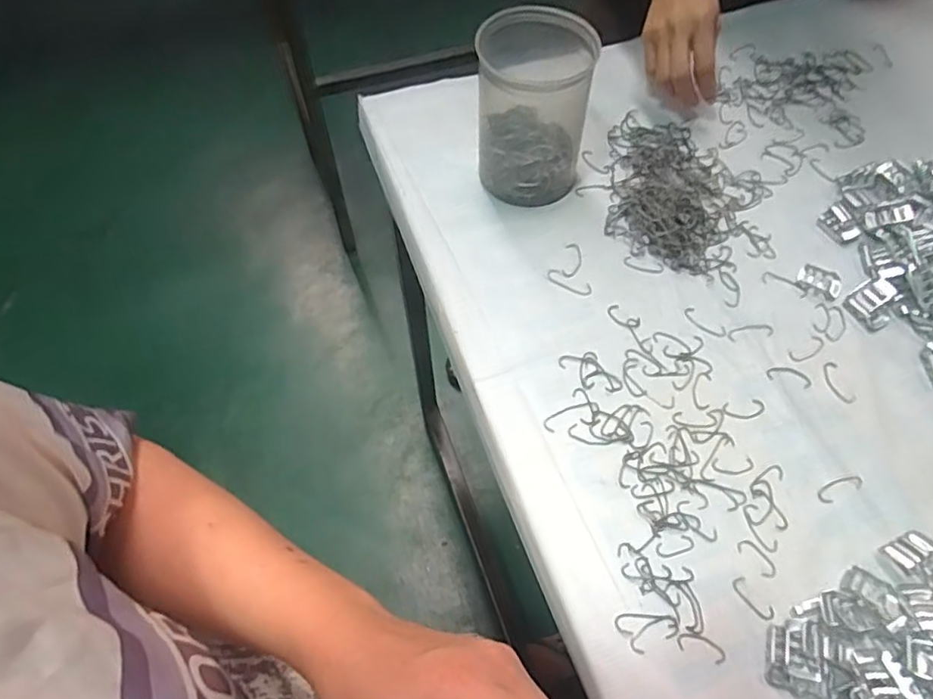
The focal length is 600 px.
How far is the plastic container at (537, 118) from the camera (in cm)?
56.8
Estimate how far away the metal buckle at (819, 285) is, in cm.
55.8
